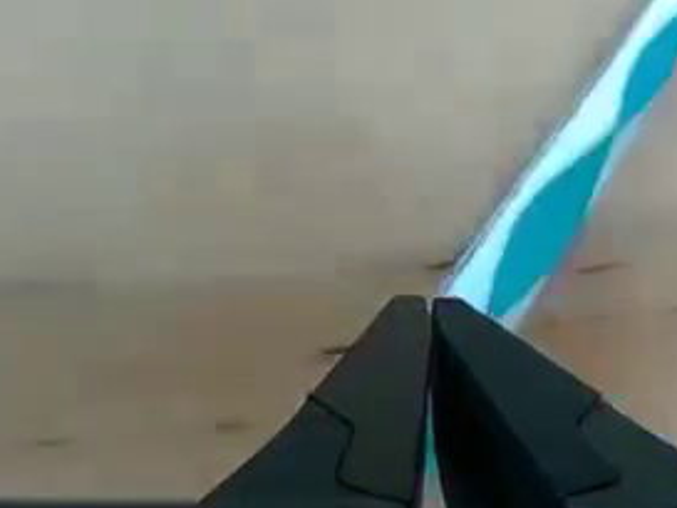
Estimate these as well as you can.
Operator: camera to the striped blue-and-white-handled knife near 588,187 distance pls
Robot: 5.0 in
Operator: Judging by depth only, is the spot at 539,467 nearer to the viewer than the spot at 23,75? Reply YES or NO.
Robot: YES
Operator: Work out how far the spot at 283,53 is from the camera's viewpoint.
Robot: 4.9 in
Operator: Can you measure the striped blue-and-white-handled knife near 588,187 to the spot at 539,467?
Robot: 2.8 in
